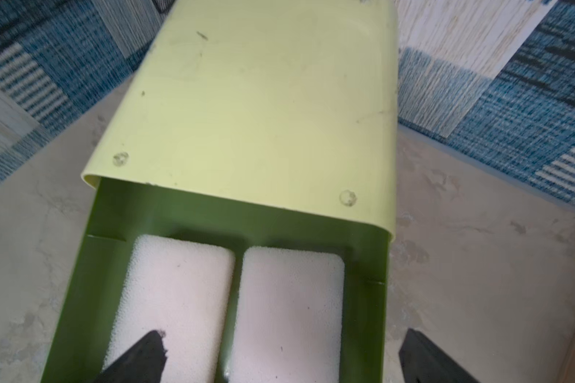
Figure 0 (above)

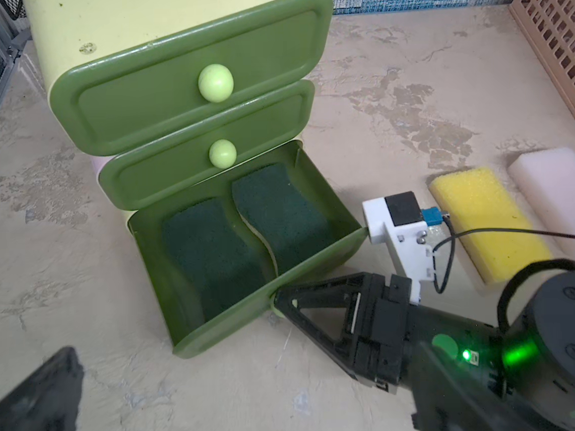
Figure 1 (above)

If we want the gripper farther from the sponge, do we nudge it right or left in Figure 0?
right
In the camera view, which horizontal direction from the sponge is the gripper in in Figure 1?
left
